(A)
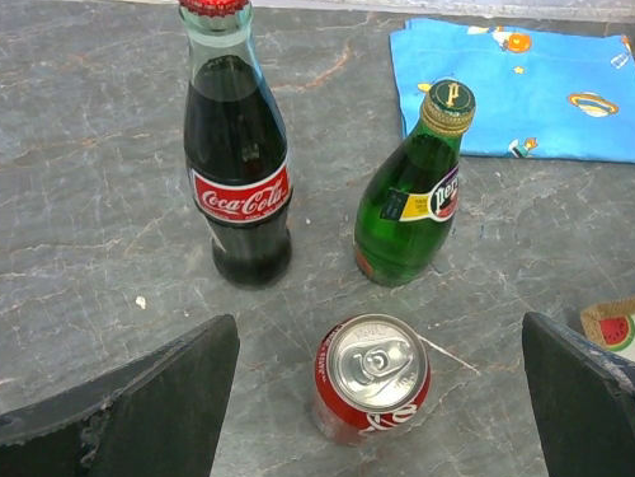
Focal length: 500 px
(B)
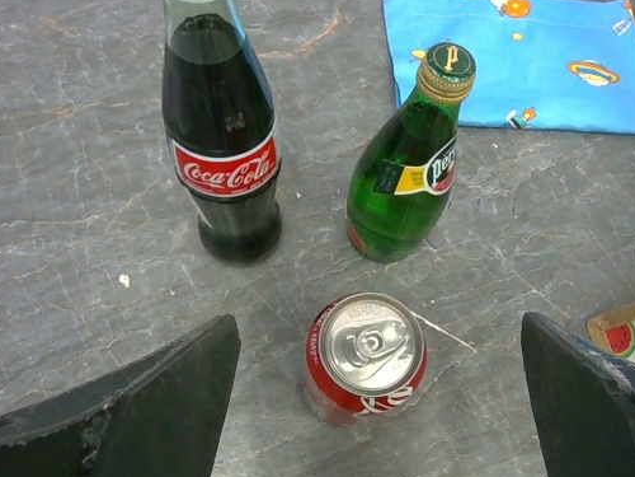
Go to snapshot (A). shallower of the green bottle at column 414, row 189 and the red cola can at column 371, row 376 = The red cola can.
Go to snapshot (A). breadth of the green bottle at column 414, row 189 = 2.1 inches.
